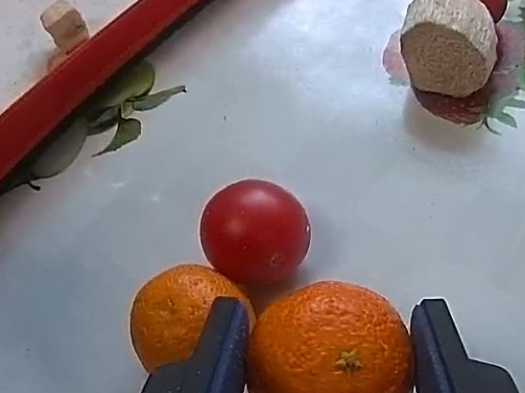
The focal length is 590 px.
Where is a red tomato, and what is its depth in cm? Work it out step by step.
Position in the image: (253, 231)
Endpoints: (200, 231), (310, 231)
Span in the image = 310 − 200 = 110 px
Physical span ≈ 3.2 cm
Depth = focal length × physical span ÷ span in the image = 590 × 3.2 ÷ 110 = 17.2 cm
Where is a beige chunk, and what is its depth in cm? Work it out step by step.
Position in the image: (445, 32)
Endpoints: (402, 32), (496, 50)
Span in the image = √((496 − 402)² + (50 − 32)²) = 96 px
Physical span ≈ 3.4 cm
Depth = focal length × physical span ÷ span in the image = 590 × 3.4 ÷ 96 = 20.9 cm
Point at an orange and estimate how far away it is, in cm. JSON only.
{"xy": [328, 357], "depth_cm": 10.5}
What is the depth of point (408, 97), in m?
0.22
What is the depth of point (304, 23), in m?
0.26
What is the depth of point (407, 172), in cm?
19.8
